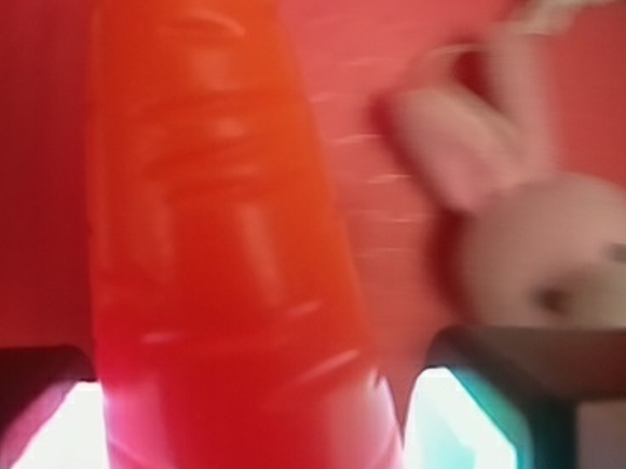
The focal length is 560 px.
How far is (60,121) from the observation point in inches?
4.56

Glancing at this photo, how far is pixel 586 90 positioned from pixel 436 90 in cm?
4.2

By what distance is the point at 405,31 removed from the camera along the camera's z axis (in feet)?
0.422

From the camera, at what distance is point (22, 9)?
109 mm

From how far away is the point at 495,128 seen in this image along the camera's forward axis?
12.9 centimetres

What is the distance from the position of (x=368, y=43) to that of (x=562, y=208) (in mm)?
55

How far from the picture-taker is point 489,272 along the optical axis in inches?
5.04

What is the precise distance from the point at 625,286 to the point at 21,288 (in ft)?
0.426

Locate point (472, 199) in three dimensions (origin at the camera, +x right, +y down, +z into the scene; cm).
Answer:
(3.6, -0.8, 13.0)

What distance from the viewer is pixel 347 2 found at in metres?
0.125

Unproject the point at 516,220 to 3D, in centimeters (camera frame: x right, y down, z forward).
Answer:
(4.3, -0.3, 12.5)

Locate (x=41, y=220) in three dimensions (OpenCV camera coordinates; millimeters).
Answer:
(-60, -3, 119)

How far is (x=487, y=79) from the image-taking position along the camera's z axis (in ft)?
0.430

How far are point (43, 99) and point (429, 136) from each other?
0.086m

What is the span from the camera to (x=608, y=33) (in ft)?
0.458

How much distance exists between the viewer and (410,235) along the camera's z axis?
13.9 cm

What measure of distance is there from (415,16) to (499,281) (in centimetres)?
6.2

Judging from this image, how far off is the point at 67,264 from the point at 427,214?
85 mm
